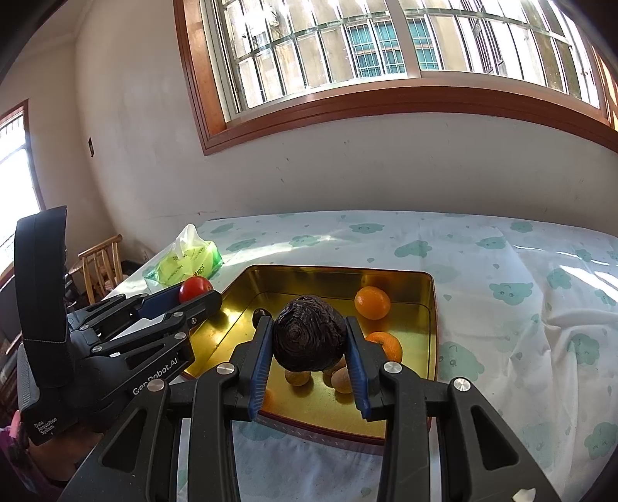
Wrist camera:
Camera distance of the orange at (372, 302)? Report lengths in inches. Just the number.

9.6

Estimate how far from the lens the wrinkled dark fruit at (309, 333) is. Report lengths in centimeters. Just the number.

10.3

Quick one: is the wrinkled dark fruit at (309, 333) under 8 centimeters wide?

Yep.

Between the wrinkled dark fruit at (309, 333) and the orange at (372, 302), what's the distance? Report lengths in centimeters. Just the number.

15.7

